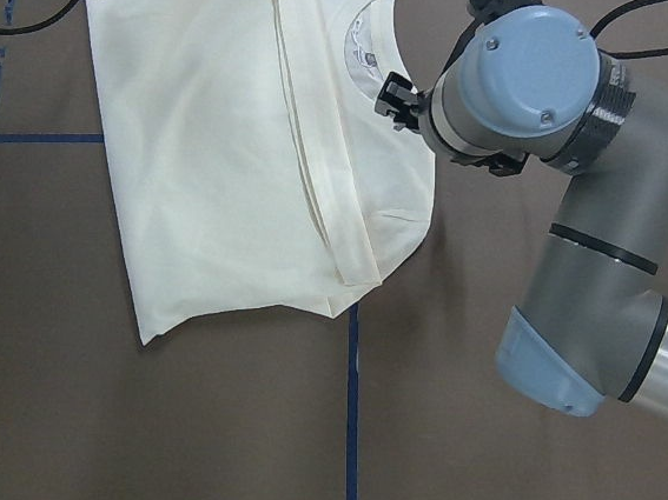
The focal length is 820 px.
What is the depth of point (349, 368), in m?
0.809
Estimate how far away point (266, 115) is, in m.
0.898
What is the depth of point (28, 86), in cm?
91.8
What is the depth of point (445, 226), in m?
0.863
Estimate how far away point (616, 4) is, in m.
0.969
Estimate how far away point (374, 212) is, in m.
0.863
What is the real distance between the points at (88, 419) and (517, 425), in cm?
41.1
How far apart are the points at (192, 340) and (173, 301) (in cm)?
4.5
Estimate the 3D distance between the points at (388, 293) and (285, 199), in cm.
14.7
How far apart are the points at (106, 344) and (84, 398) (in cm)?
5.6
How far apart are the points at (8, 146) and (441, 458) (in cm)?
56.4
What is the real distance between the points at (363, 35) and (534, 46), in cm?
48.2
